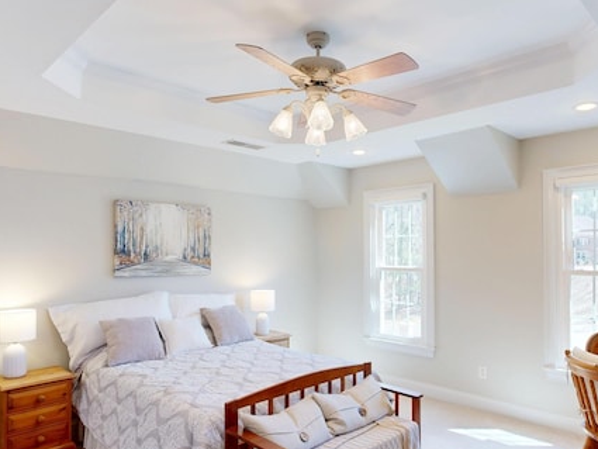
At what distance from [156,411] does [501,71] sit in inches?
118

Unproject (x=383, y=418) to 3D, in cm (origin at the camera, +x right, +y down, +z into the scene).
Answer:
(53, 122, 270)

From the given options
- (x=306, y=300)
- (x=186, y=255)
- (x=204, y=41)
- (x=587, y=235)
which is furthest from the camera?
(x=306, y=300)

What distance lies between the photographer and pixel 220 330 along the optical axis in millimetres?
4067

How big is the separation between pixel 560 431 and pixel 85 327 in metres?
3.95

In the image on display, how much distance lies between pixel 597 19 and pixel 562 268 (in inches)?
91.5

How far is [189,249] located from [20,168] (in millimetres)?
1557

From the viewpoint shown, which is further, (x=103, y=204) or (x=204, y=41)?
(x=103, y=204)

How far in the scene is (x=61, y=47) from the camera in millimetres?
2265

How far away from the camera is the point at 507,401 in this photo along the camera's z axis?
3.84 m

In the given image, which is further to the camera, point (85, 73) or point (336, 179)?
point (336, 179)

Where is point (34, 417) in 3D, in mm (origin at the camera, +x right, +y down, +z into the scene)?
(-1822, 1344, 3183)

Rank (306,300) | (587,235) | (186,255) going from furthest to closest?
(306,300) > (186,255) > (587,235)

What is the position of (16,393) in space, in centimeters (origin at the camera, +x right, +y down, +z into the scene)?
(-191, 115, 313)

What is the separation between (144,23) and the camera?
2441 mm

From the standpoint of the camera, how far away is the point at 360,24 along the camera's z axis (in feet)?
7.82

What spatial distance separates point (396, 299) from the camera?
491cm

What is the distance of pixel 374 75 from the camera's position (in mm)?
2195

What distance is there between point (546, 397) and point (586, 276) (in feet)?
3.57

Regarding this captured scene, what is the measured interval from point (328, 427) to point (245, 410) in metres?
0.48

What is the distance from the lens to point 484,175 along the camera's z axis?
12.8ft

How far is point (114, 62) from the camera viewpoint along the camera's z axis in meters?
2.96

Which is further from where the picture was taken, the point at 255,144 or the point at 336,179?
the point at 336,179
